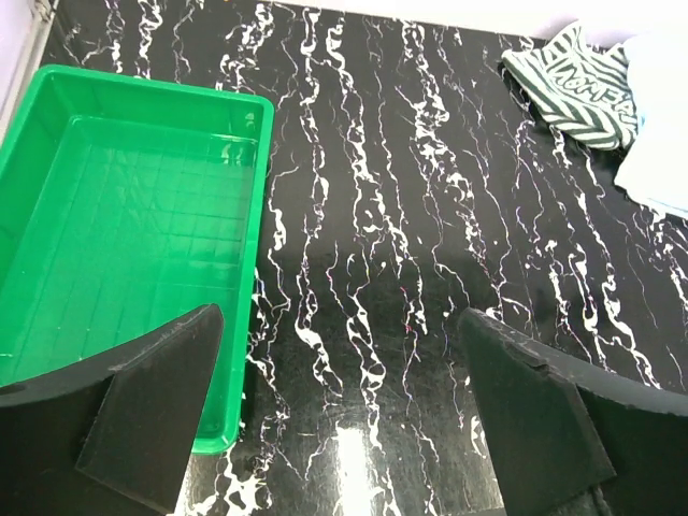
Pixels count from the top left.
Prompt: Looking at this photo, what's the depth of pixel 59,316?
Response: Maybe 39.4 centimeters.

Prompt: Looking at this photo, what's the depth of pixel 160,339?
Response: Maybe 10.4 centimeters.

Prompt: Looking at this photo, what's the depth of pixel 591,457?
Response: Maybe 7.0 centimeters.

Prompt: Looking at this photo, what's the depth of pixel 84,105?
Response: Maybe 47.2 centimeters.

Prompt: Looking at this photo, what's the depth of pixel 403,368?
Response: Maybe 43.9 centimeters.

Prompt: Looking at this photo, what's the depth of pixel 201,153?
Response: Maybe 50.0 centimeters.

